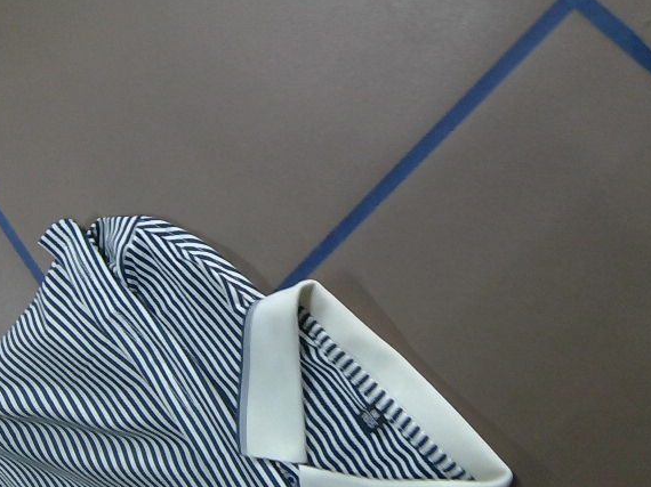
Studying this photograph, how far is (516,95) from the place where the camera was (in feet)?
0.941

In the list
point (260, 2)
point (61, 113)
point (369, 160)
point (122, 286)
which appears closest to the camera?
point (369, 160)

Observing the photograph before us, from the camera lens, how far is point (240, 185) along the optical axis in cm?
35.1

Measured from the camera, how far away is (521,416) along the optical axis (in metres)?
0.282

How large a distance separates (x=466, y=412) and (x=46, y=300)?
31.4 cm

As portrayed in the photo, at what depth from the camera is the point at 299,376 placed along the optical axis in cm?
32.1

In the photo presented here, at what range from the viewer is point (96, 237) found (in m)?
0.398

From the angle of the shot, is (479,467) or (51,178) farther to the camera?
(51,178)

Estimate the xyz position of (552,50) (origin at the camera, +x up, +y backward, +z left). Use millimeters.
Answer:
(103, -280, -121)

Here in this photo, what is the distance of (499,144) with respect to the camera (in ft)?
0.950

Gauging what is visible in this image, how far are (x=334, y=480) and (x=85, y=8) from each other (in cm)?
38.6

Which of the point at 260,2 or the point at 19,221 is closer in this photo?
the point at 260,2

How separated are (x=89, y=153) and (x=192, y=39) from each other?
4.67 inches

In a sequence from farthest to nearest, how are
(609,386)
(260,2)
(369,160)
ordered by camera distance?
(260,2), (369,160), (609,386)

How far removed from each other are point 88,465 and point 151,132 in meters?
0.249

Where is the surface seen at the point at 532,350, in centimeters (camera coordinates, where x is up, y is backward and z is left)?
(-5.8, -28.1, -11.1)

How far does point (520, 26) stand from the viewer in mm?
287

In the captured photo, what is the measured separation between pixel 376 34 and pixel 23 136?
0.299m

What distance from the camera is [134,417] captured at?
376 millimetres

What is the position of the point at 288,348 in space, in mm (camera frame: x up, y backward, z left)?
(-64, -319, 22)

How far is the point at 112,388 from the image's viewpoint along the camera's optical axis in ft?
1.280

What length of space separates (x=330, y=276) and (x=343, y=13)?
6.41 inches
